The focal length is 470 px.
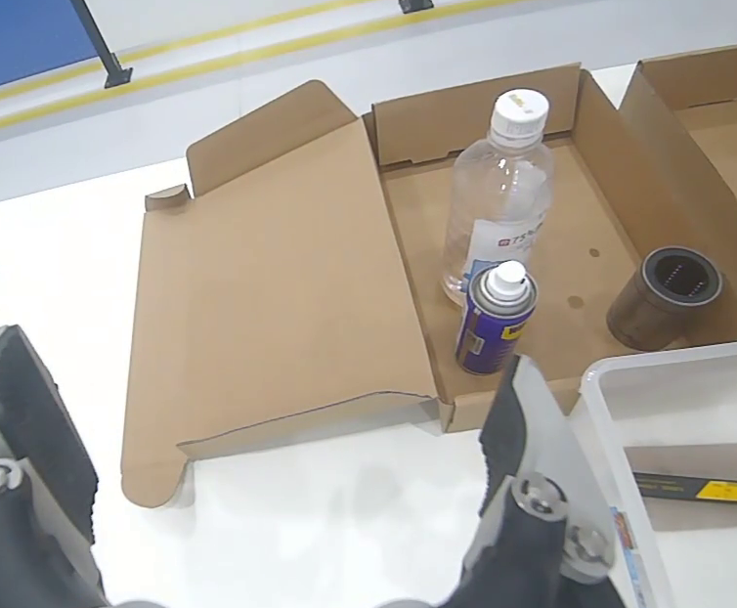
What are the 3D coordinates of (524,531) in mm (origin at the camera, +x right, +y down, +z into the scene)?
(27, 39, 83)

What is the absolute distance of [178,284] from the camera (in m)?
0.453

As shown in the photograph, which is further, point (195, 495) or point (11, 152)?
point (11, 152)

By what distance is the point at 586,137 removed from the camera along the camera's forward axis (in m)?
0.514

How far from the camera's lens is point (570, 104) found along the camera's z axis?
518 mm

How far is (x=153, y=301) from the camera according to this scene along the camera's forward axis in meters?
0.449

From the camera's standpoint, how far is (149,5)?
204.0 centimetres

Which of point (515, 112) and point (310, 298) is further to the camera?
point (310, 298)

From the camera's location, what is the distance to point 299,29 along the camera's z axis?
2.220m

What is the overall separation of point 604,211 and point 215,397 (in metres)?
0.399

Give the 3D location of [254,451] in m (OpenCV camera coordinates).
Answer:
(-0.093, 0.122, 0.375)

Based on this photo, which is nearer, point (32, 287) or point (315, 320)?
point (315, 320)

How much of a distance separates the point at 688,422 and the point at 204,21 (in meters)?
2.513

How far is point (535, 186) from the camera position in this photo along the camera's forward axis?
0.328m

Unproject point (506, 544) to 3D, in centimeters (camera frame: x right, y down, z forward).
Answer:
(2.3, 4.0, 8.1)

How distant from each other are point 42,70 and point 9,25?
24.5 cm

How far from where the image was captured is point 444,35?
6.916 feet

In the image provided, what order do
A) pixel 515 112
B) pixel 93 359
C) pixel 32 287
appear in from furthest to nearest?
pixel 32 287 → pixel 93 359 → pixel 515 112

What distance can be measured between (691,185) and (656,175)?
5.7cm

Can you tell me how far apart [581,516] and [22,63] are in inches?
114.91

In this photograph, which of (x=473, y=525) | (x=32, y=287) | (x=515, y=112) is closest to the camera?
(x=515, y=112)

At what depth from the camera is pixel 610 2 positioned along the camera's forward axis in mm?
2148

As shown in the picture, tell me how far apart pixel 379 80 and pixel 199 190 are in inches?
65.82
